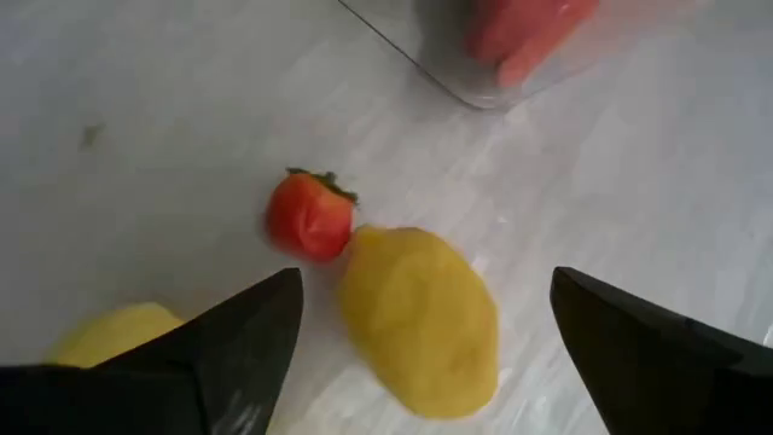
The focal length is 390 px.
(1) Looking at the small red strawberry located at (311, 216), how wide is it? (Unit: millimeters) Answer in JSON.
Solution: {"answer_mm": 30}
